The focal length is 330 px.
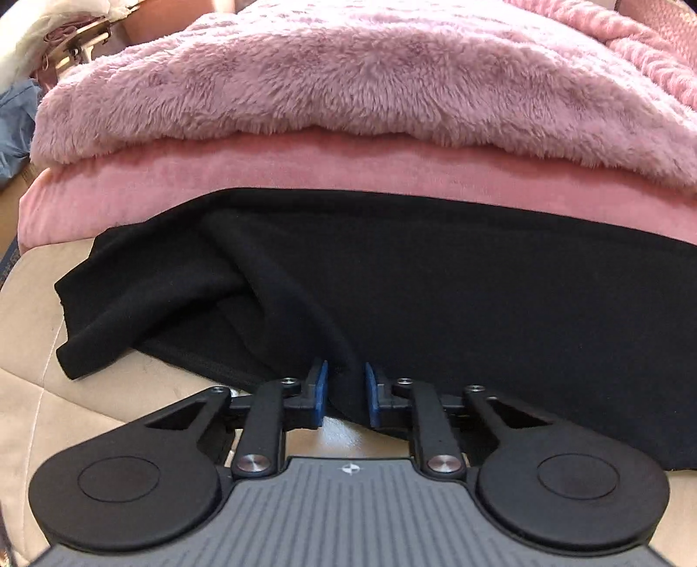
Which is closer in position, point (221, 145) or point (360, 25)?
point (360, 25)

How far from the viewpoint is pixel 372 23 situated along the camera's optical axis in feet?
0.688

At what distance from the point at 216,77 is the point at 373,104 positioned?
15.0 cm

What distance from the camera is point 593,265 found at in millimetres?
191

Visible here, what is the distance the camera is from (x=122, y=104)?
24.0cm

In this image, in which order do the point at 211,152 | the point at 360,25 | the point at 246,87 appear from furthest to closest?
the point at 211,152 > the point at 246,87 > the point at 360,25

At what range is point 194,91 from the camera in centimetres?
24.2

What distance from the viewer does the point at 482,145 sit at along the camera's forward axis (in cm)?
26.8

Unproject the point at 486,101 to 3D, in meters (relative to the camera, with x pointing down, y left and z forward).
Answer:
(-0.169, -0.123, 0.234)

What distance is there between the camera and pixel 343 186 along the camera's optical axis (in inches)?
10.45

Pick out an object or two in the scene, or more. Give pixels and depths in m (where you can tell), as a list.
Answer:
- black pants [436,284]
- fluffy mauve blanket [349,74]: 0.234 m

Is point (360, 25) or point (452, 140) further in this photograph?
point (452, 140)

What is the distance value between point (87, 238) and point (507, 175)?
0.450 meters

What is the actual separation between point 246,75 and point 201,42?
0.204 ft

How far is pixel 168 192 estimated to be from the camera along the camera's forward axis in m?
0.279

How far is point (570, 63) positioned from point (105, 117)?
500 millimetres

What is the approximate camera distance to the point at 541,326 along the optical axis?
173 mm

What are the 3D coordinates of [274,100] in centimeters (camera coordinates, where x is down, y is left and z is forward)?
(-16.9, 6.6, 24.8)
